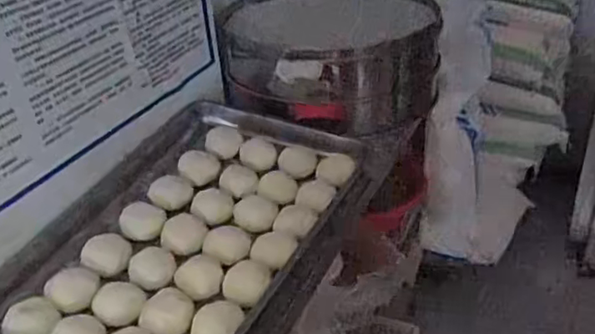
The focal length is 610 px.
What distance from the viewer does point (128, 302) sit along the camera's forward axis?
0.822 meters

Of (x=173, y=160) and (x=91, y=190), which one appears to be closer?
(x=91, y=190)

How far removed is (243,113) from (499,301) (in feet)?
3.005

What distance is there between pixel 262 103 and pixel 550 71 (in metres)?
1.002

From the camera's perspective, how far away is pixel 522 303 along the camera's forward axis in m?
1.660

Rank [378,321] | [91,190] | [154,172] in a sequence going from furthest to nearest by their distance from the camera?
1. [378,321]
2. [154,172]
3. [91,190]

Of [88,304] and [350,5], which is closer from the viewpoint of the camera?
[88,304]

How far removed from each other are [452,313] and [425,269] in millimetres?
144

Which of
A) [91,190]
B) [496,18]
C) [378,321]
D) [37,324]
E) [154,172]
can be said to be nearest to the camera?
[37,324]

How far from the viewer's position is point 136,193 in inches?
43.18

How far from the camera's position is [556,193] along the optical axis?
1.927 m

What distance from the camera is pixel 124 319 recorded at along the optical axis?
80.8 centimetres

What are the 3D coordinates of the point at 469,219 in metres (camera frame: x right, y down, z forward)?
(0.523, 0.159, 1.836)

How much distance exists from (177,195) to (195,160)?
0.071 m

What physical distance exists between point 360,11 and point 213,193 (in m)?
0.742

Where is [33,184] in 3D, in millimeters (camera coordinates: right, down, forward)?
(-394, 26, 917)

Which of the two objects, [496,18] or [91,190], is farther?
[496,18]

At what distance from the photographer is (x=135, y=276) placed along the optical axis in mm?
860

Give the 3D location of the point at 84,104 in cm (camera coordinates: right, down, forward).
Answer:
(-33.9, -9.9, 98.2)

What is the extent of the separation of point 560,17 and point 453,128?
17.24 inches

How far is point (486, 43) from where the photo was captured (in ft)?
5.456

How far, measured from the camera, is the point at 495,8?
1627 millimetres

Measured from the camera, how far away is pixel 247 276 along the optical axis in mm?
854
